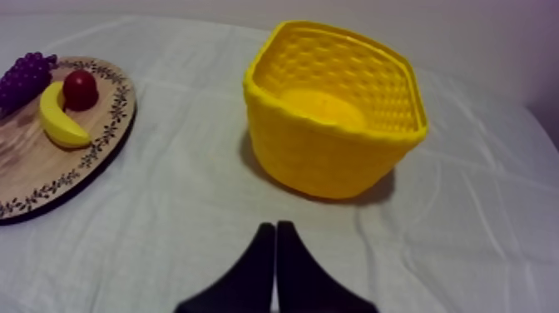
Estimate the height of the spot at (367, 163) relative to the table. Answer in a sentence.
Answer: The spot at (367, 163) is 2.8 in above the table.
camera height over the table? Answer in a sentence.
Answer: The lens's height over the table is 10.2 in.
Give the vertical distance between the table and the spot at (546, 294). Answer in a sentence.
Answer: The spot at (546, 294) is 0.0 in above the table.
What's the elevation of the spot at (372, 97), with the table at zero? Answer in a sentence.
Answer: Relative to the table, the height of the spot at (372, 97) is 1.3 in.
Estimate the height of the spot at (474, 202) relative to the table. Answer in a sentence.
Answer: Measured up from the table, the spot at (474, 202) is at 0.0 in.
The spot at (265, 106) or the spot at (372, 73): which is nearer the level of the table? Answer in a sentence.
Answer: The one that's lower is the spot at (372, 73).
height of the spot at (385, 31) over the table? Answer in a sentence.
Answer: The spot at (385, 31) is 2.0 in above the table.
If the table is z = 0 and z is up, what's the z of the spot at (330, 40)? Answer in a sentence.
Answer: Relative to the table, the height of the spot at (330, 40) is 3.4 in.
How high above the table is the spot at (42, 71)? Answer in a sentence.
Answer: The spot at (42, 71) is 1.1 in above the table.
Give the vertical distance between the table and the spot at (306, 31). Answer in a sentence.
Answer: Measured up from the table, the spot at (306, 31) is at 3.7 in.
